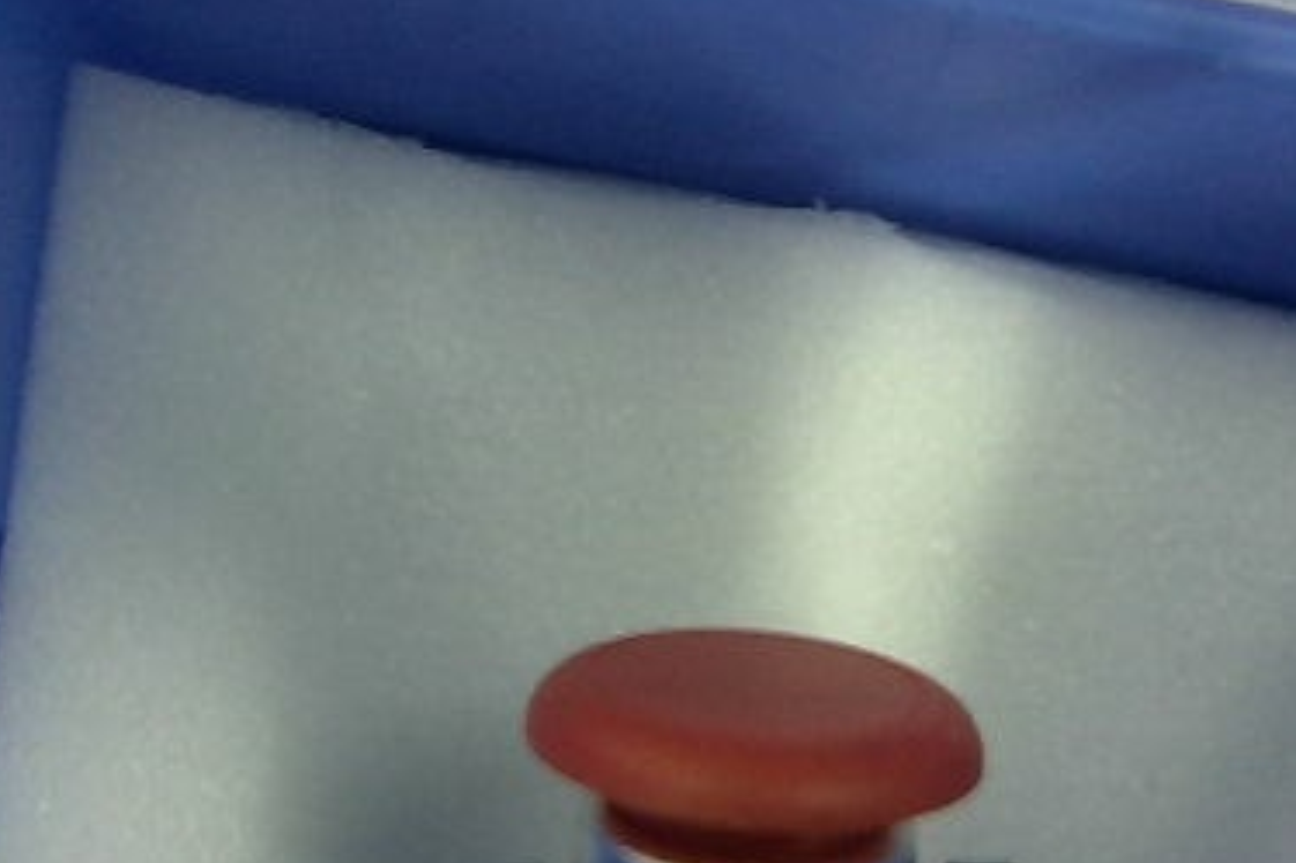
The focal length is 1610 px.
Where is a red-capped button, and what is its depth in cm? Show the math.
Position in the image: (736, 746)
Edge pixels: (535, 752), (982, 752)
Span in the image = 982 − 535 = 447 px
Real span ≈ 4.0 cm
Depth = focal length × real span ÷ span in the image = 1610 × 4.0 ÷ 447 = 14.4 cm
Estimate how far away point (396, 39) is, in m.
0.159
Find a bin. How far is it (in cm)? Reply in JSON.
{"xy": [1221, 15], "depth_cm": 13.6}
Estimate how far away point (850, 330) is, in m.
0.175
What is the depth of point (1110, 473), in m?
0.177
